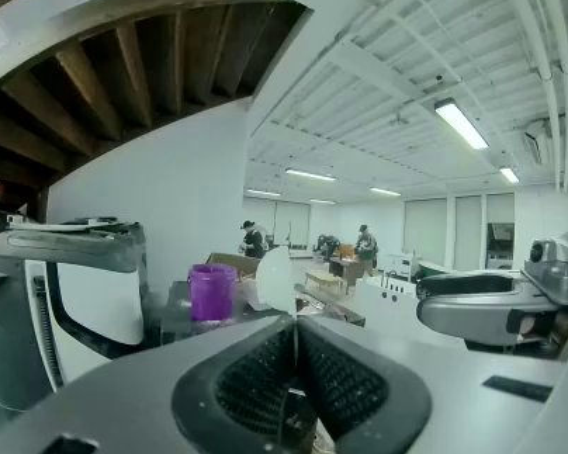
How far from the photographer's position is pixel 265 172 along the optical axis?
474.5 cm

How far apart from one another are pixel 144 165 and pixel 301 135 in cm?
219.5

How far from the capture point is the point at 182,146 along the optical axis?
179.0 centimetres

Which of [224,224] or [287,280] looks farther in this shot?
[224,224]

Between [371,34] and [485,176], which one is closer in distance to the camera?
[371,34]

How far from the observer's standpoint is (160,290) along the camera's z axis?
72.58 inches

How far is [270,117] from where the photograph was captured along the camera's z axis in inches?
86.76

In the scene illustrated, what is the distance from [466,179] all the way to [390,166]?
5.782ft

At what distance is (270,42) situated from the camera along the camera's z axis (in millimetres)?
1317

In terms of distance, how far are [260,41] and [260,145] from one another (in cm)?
237.7

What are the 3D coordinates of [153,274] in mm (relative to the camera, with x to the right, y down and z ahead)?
(-1201, 455, 1800)

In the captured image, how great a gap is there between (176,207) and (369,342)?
204.6cm

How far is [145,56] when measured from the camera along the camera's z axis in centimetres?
92.8

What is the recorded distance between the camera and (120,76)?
2.883ft

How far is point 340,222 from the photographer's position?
5828mm

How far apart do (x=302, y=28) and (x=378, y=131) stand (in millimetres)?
2019

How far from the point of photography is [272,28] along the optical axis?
46.03 inches

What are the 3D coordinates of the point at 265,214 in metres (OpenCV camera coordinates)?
(-0.504, -0.333, 5.625)

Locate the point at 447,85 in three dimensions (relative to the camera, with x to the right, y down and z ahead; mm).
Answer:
(1517, -1295, 1415)

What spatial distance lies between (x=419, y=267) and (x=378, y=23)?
5.501 metres

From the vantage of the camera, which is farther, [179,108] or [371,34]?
[179,108]

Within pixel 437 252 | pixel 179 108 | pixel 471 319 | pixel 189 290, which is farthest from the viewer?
pixel 437 252

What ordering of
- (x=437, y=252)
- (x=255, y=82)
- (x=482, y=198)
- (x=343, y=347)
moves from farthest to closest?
(x=437, y=252) → (x=482, y=198) → (x=255, y=82) → (x=343, y=347)
